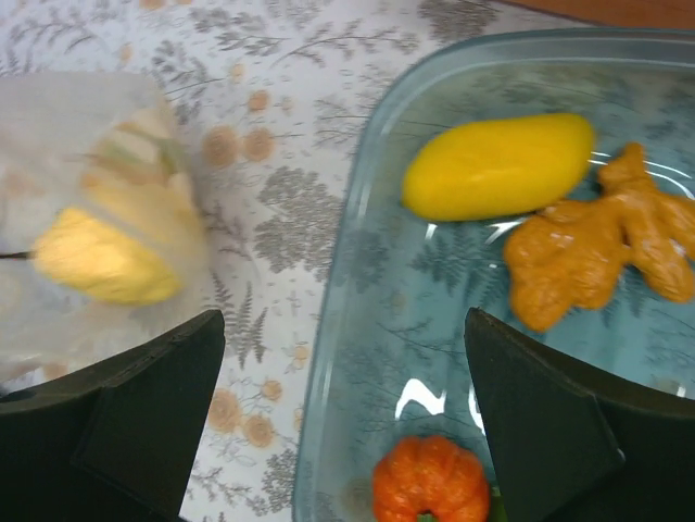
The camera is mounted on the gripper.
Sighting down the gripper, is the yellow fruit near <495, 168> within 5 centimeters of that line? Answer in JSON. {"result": false}
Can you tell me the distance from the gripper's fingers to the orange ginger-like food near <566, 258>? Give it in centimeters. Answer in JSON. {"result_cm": 17.5}
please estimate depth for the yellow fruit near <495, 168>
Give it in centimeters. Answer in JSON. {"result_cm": 25.1}
